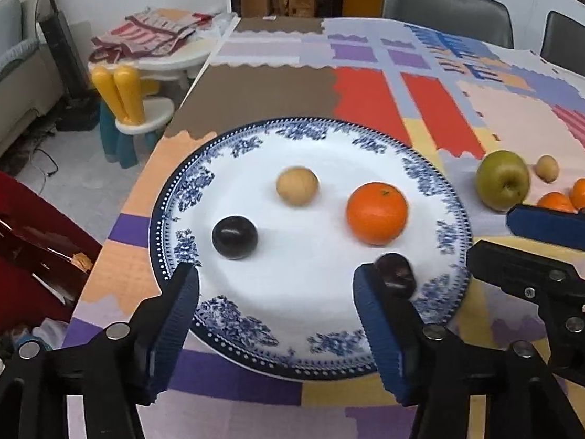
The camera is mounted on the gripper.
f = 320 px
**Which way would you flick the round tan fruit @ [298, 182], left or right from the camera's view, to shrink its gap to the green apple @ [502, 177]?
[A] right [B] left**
A

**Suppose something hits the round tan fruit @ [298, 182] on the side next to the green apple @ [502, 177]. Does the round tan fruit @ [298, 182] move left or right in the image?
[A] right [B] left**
B

